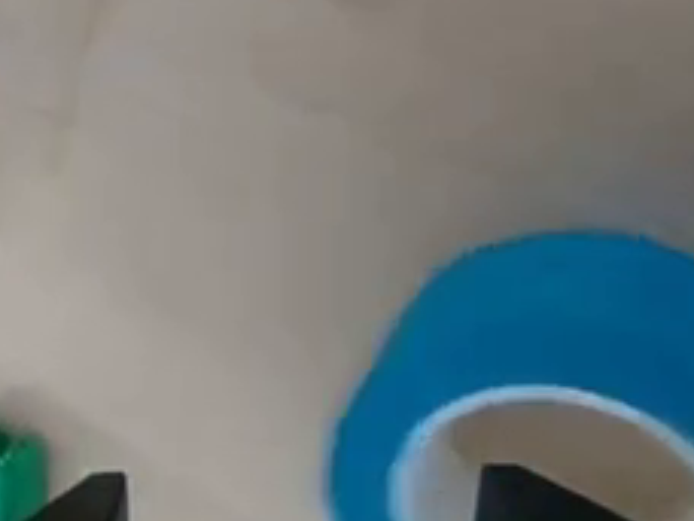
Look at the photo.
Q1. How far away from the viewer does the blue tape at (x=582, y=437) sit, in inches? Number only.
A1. 5.8

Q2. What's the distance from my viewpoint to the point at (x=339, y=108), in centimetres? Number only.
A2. 14.4

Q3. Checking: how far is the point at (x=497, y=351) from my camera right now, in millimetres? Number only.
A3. 127

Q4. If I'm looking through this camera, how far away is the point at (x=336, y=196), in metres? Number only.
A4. 0.151

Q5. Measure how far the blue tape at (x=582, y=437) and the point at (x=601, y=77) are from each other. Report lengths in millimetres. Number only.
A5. 51

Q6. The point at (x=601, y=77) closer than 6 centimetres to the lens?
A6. no

